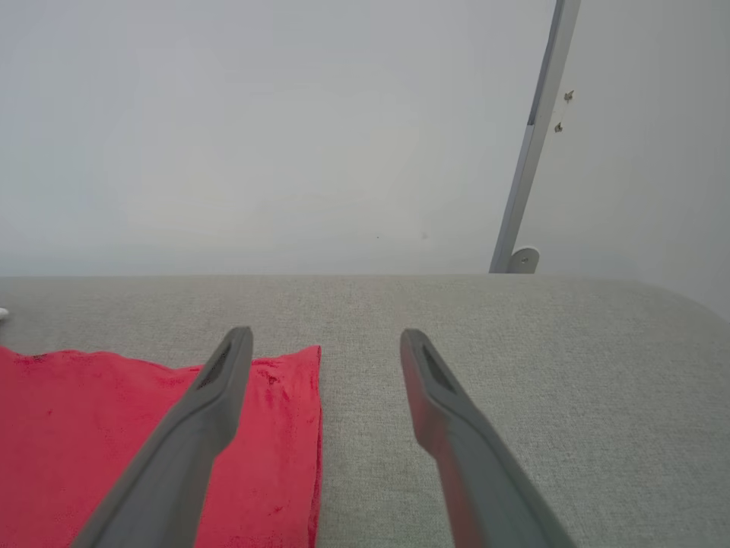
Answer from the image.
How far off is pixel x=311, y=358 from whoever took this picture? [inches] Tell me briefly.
Maybe 9.9 inches.
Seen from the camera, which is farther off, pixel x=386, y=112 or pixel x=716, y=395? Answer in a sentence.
Pixel x=386, y=112 lies farther out.
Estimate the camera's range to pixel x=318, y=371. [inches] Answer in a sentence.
It's 9.6 inches away.
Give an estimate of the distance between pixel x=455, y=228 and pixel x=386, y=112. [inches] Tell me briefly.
About 7.4 inches.
